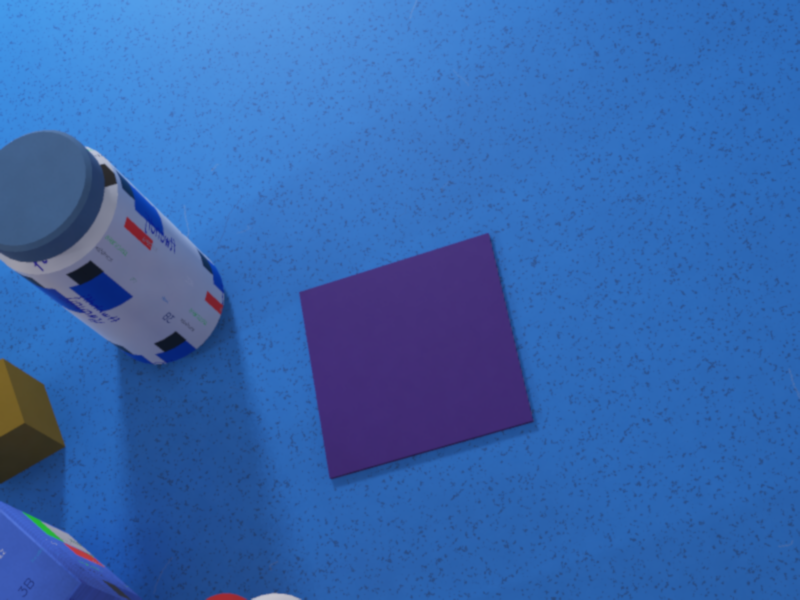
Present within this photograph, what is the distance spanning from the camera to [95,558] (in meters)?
0.68

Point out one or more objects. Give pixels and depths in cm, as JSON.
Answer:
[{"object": "tile", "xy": [413, 357], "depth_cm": 67.4}]

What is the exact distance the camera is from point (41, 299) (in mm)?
758

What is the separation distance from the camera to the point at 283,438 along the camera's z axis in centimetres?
68.1

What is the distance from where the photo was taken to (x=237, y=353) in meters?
0.71

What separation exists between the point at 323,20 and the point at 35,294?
214 millimetres

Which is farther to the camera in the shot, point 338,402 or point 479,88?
point 479,88

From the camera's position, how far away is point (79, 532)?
69.5 cm

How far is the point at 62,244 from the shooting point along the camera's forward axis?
1.973 feet

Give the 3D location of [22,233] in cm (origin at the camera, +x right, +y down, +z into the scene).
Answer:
(-15.9, -2.8, 60.0)

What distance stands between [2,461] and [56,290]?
0.393 ft

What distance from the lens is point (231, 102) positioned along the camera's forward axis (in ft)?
2.53

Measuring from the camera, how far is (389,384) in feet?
2.21

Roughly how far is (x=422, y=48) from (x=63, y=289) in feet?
0.77

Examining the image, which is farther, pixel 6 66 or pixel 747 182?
pixel 6 66

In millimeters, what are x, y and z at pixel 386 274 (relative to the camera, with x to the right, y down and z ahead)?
(-7, -12, 696)

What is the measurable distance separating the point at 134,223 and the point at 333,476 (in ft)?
0.49

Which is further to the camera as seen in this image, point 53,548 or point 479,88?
point 479,88
